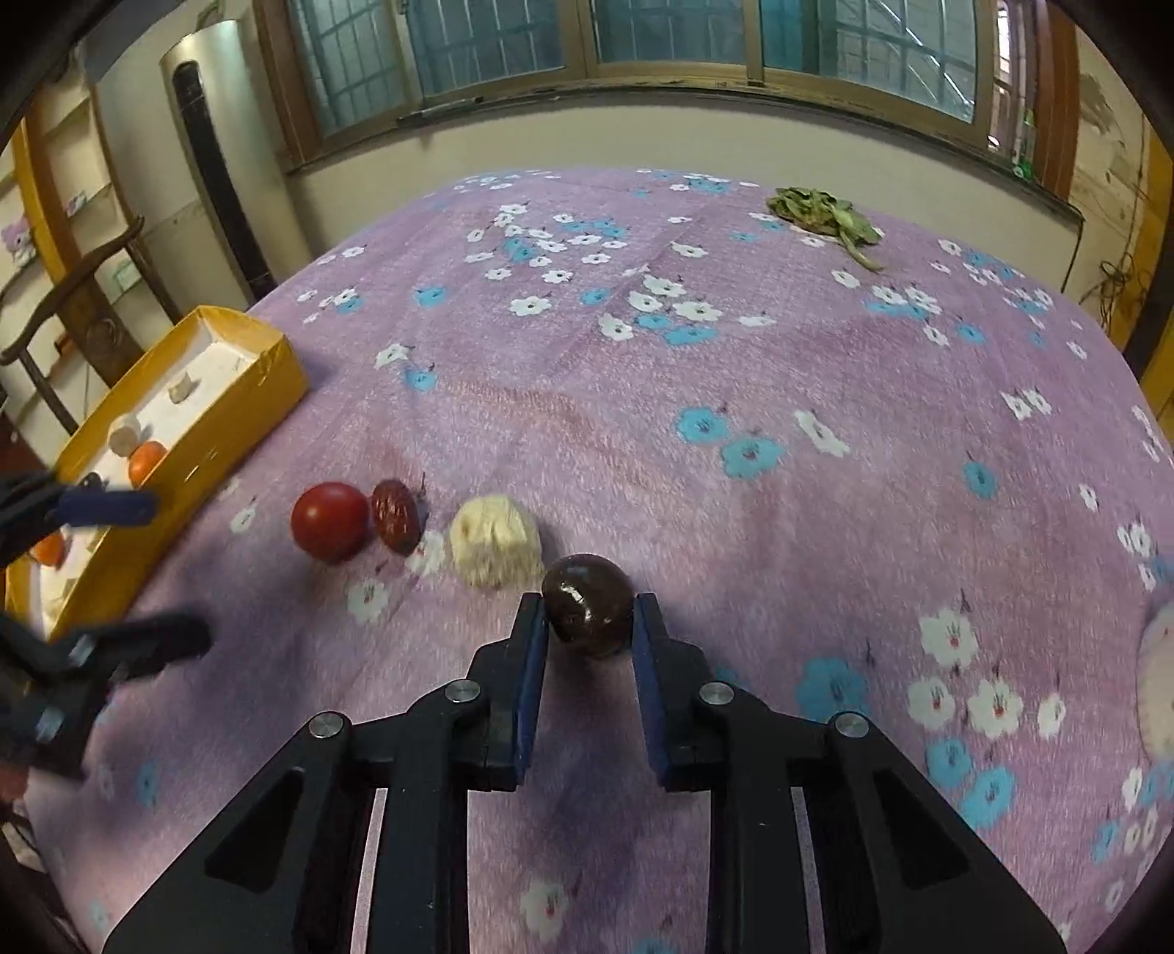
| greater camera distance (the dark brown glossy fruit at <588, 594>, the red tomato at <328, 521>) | the red tomato |
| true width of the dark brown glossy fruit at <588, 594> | 0.9 inches |
